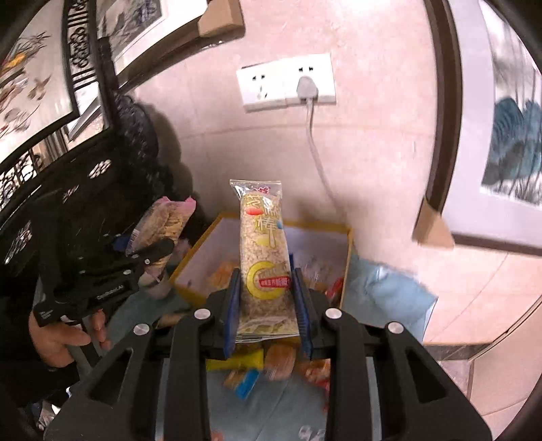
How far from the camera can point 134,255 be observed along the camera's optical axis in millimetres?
164

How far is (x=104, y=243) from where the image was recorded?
0.192 metres

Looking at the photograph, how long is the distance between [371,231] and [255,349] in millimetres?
331

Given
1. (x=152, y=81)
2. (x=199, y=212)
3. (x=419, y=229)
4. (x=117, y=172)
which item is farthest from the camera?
(x=199, y=212)

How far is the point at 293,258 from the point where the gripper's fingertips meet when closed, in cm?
38.6

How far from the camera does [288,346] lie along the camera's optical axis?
0.325 meters

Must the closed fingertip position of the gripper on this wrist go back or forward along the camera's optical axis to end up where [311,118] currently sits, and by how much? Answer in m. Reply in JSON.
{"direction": "forward", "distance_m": 0.191}

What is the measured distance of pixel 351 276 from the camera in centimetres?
43.8

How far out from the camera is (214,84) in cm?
34.2

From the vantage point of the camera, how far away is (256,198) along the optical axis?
0.152 meters

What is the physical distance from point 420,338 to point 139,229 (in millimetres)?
514

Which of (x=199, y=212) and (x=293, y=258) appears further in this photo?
(x=199, y=212)

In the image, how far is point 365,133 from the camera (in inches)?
11.68

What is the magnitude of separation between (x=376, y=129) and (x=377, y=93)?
6.2 cm

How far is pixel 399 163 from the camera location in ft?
0.979

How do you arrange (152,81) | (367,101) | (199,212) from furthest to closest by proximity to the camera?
(199,212)
(152,81)
(367,101)

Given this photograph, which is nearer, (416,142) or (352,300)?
(416,142)

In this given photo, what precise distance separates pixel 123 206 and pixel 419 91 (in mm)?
697

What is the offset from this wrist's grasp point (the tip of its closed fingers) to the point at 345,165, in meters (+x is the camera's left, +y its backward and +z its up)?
(-0.137, -0.220, 0.139)

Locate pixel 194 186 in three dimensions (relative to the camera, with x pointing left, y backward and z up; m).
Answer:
(0.211, -0.558, 0.100)

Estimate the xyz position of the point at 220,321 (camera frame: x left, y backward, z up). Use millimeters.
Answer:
(20, -77, -41)

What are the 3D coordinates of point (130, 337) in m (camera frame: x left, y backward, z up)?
(0.053, -0.058, -0.044)

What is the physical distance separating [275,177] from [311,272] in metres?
0.218

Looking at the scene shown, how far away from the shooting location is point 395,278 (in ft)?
1.283

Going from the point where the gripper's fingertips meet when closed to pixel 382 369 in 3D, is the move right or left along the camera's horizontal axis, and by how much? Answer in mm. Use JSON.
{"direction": "right", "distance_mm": 40}

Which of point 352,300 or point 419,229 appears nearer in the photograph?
point 419,229

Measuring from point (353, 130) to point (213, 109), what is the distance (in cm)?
27.9
